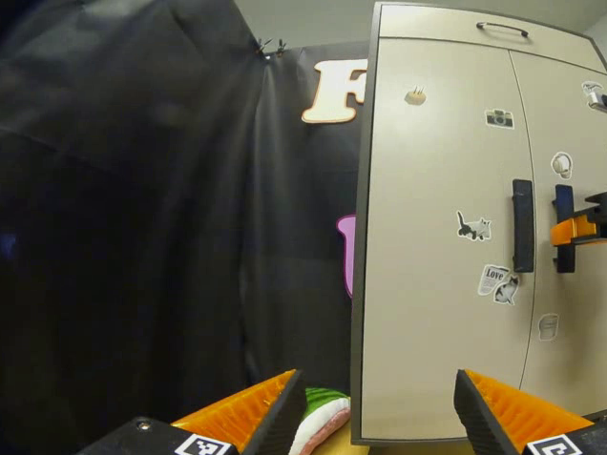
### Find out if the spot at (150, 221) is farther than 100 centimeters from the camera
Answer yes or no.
no

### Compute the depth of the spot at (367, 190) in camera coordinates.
40.3 centimeters

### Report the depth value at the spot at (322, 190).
86.4 centimeters

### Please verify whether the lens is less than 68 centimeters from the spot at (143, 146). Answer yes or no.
yes

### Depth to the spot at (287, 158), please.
89.9 centimeters

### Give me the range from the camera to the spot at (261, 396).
11.6 centimeters

